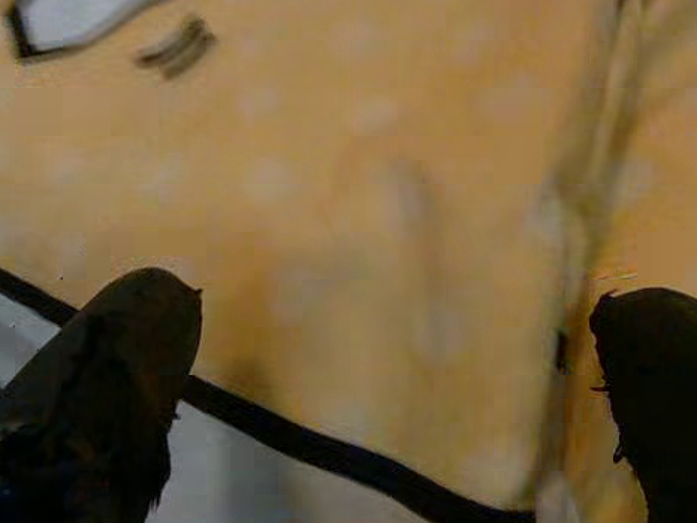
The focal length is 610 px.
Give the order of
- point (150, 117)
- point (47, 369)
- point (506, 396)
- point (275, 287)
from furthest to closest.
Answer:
point (150, 117) → point (275, 287) → point (506, 396) → point (47, 369)

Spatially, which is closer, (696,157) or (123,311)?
(123,311)

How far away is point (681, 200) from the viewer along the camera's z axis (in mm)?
118

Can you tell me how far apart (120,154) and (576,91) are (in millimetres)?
111

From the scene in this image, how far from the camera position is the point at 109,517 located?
6.7cm

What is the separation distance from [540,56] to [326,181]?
0.05 meters

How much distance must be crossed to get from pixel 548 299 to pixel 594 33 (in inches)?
2.36

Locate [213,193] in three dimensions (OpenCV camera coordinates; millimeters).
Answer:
(-31, -16, 141)

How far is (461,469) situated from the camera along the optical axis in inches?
4.11

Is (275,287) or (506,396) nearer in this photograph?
(506,396)

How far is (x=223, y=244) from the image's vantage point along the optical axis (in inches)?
5.38

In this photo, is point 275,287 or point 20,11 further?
point 20,11

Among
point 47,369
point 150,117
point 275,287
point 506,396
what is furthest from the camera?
point 150,117

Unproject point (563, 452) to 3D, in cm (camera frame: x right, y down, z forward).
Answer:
(3.8, 3.4, 10.8)

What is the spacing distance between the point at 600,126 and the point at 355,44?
64 mm

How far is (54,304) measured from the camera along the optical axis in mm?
149

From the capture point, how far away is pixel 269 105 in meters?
0.15

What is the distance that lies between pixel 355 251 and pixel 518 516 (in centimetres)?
5.6

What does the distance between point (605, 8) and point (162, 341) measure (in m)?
0.11

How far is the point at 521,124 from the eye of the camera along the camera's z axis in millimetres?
123

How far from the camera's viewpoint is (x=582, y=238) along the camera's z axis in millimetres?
113

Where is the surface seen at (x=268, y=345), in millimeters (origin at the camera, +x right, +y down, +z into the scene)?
(-16, 18, 127)

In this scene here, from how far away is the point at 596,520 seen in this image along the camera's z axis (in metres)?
0.11
